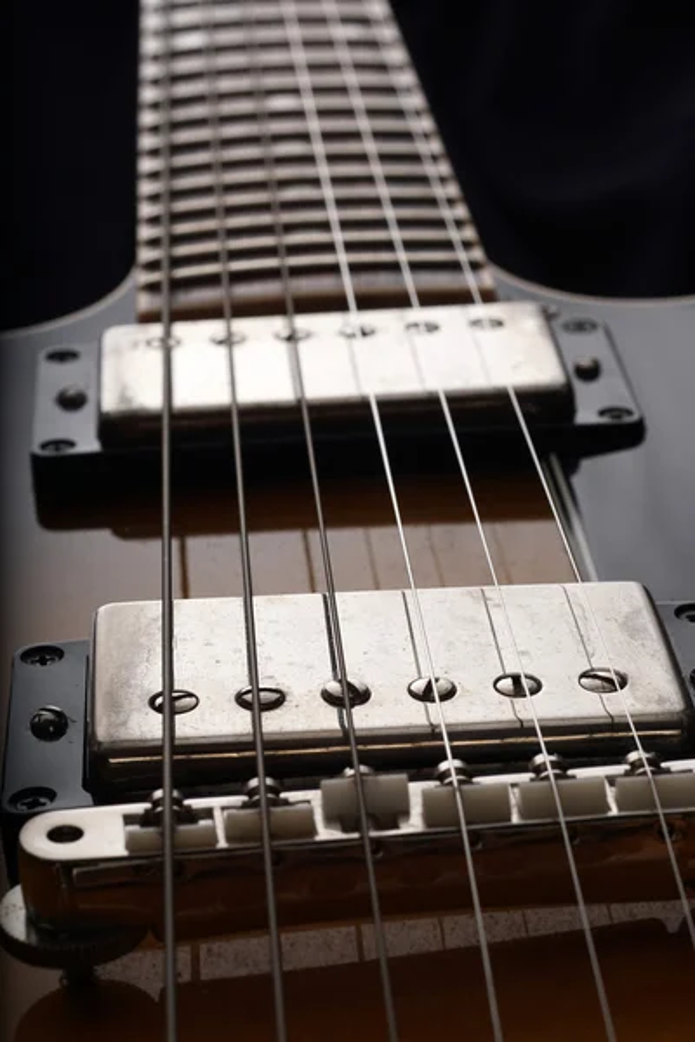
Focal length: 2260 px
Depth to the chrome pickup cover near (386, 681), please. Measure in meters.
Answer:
0.269 meters
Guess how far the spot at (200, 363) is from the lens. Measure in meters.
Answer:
0.333 meters
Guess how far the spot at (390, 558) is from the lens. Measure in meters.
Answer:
0.307 meters
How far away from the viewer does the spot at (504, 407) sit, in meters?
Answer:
0.326 meters
